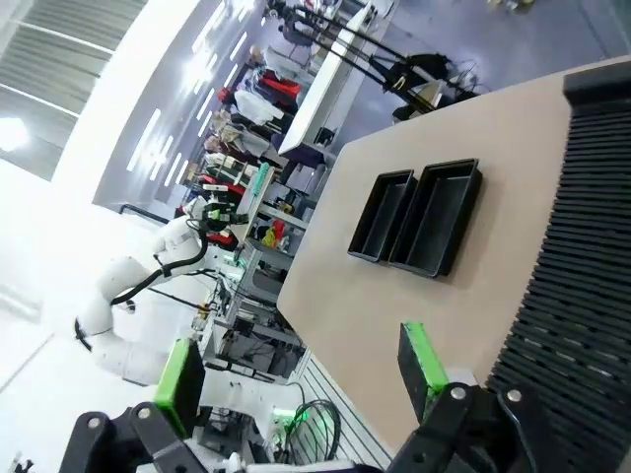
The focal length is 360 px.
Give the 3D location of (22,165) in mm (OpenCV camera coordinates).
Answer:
(-3702, -997, 3293)

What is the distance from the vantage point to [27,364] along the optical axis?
2.671 meters

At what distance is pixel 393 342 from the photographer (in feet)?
1.791

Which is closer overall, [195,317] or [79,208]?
[195,317]

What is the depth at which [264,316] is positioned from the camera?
2.919 metres

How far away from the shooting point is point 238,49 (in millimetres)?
6145

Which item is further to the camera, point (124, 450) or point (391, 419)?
point (391, 419)

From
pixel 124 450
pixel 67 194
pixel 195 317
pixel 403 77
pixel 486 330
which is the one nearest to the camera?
pixel 124 450

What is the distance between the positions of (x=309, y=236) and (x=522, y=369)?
0.873m

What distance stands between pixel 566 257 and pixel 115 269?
99.9 centimetres

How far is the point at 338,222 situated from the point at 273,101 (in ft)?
16.947

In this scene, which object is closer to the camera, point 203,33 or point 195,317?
point 195,317

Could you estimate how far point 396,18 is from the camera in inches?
161.36

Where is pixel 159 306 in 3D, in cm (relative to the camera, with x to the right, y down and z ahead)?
(-125.4, 49.7, 261.8)

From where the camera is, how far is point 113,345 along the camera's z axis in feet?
2.736

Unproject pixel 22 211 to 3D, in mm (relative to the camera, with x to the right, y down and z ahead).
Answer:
(-3602, -404, 3275)

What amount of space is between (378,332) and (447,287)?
0.163 meters

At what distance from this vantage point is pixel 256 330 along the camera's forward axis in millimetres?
2650

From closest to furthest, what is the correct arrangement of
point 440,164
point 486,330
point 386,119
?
point 486,330
point 440,164
point 386,119

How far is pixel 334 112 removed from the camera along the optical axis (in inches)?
177.66

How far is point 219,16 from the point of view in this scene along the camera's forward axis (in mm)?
4859

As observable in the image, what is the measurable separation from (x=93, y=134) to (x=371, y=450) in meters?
4.422

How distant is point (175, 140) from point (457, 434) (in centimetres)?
729.8
